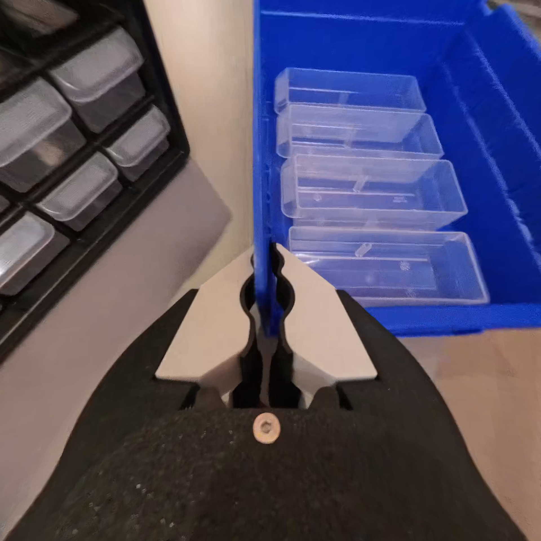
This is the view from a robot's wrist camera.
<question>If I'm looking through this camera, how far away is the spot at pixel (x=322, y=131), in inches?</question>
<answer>approximately 9.0 in</answer>
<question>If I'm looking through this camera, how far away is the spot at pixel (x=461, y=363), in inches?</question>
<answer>approximately 7.3 in</answer>
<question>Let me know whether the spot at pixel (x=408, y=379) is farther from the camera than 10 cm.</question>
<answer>no</answer>
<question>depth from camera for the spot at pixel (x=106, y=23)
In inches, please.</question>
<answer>approximately 5.2 in</answer>
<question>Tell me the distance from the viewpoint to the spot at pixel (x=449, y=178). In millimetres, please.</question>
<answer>approximately 199 mm</answer>
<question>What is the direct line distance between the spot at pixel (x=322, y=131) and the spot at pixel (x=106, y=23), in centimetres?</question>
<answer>approximately 17.7 cm</answer>
